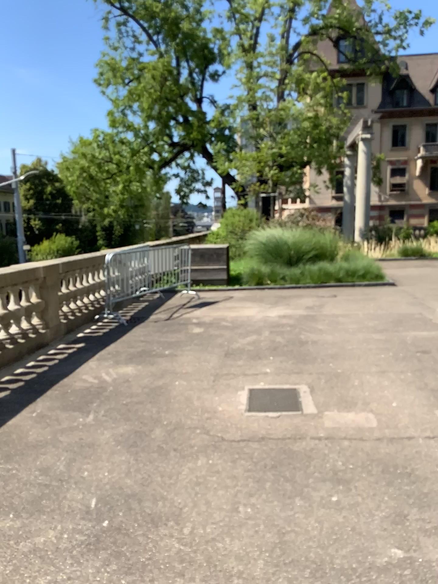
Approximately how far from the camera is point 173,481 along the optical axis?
280 centimetres

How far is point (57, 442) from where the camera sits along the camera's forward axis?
11.2 feet

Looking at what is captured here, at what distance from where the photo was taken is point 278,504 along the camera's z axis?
99.3 inches

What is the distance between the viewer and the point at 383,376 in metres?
4.23

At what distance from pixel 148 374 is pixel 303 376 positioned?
1.54 meters

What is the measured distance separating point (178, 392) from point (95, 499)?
1642 millimetres

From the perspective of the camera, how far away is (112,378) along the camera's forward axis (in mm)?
4742

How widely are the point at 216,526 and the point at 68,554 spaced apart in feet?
2.31

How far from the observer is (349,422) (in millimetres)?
3424

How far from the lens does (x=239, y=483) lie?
9.00 ft

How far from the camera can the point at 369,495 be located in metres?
2.55

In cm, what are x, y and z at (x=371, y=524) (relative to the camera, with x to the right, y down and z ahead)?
(74, 115, 231)

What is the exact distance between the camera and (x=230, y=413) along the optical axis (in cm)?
374

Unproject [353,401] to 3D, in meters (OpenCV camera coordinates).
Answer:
(1.07, 0.91, 3.76)

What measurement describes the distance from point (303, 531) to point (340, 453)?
806mm

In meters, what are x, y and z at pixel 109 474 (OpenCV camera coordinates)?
(-0.66, 1.15, 2.92)
